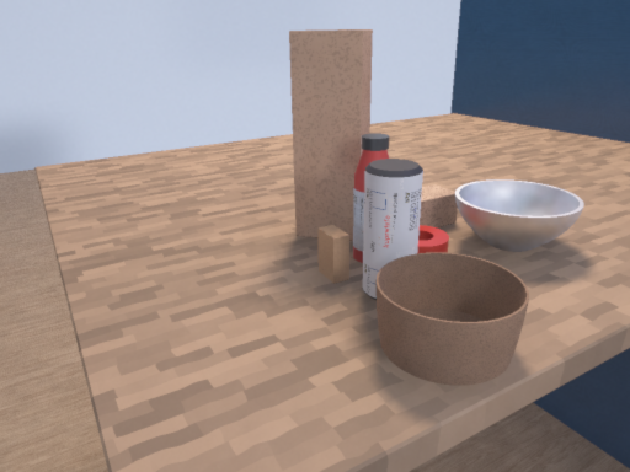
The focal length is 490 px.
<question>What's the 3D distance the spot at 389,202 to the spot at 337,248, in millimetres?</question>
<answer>92 millimeters</answer>
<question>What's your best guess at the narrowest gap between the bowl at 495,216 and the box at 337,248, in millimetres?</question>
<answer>155 millimeters</answer>
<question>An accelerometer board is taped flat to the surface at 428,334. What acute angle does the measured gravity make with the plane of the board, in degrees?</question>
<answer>3°</answer>
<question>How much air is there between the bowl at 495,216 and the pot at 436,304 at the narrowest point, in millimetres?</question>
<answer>117 millimeters</answer>
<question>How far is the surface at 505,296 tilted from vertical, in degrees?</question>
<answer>4°</answer>
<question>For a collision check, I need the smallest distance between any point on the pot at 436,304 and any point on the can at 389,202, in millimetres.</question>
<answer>12 millimeters</answer>
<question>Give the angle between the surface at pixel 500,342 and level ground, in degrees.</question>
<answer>86°</answer>
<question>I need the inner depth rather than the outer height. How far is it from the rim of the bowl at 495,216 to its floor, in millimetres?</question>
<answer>57 millimeters</answer>
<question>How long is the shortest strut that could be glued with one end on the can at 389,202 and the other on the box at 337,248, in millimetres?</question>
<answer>20 millimeters</answer>
